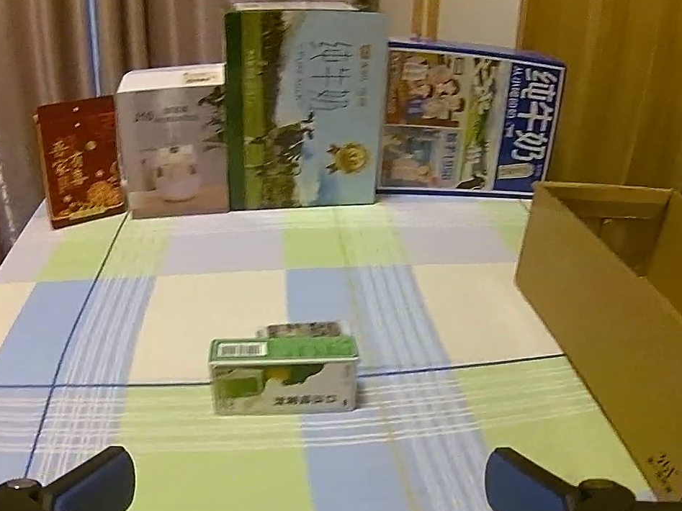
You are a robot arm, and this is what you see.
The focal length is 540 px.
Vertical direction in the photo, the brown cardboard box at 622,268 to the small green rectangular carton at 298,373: down.
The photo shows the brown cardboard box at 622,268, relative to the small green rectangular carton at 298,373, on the right.
